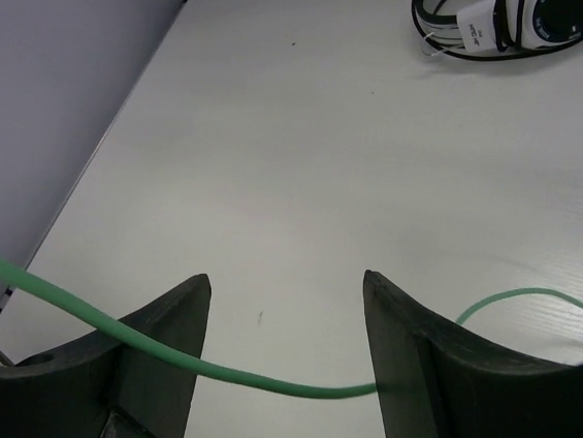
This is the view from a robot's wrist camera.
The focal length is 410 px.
How far apart are the surface at [218, 277] and the surface at [255, 319] in real space, point to point in metres? Just the number.
0.070

Given the surface at [186, 18] and the surface at [255, 319], return the one farther from the camera.
surface at [186, 18]

which one closer to camera, the surface at [564, 423] or the surface at [334, 51]?
surface at [564, 423]

What's the distance to the surface at [231, 393] from the camera position in metres? Just the number.
0.371

How far off is the surface at [300, 214] from whoever took this picture in metres? Just the number.
0.421

